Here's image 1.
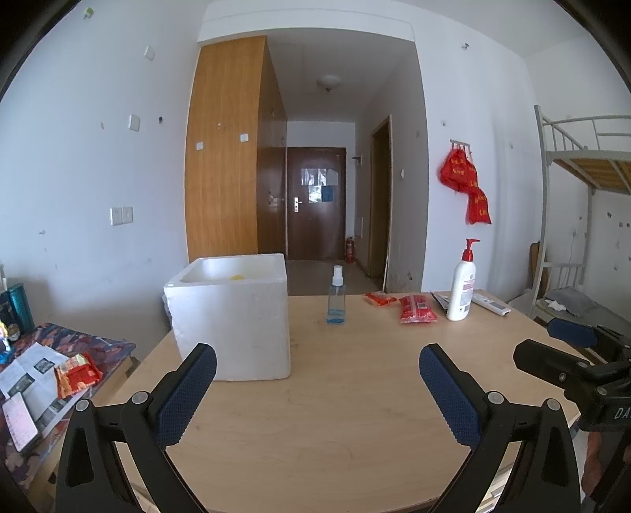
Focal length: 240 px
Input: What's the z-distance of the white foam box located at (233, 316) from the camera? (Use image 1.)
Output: 0.306m.
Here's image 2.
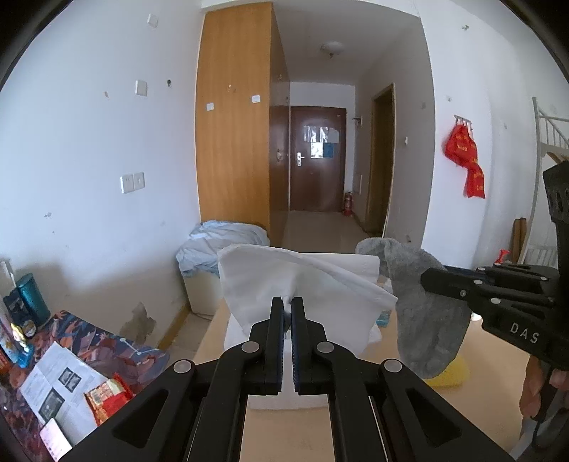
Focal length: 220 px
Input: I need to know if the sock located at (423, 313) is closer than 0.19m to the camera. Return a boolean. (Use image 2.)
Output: True
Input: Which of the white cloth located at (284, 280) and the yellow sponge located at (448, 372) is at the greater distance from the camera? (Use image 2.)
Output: The yellow sponge.
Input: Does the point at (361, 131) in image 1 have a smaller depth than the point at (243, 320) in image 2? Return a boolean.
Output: False
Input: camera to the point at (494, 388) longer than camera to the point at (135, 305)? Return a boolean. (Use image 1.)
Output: False
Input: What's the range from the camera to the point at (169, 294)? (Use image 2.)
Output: 1.264m.
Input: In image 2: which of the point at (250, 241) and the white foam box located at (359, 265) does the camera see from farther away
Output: The point at (250, 241).
